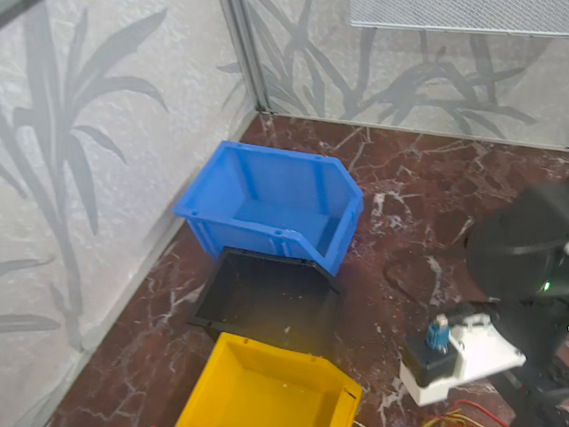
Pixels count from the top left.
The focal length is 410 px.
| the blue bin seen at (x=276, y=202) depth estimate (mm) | 735 |
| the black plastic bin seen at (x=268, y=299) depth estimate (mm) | 625 |
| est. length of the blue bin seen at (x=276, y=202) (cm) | 26 |
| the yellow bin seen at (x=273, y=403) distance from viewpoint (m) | 0.53 |
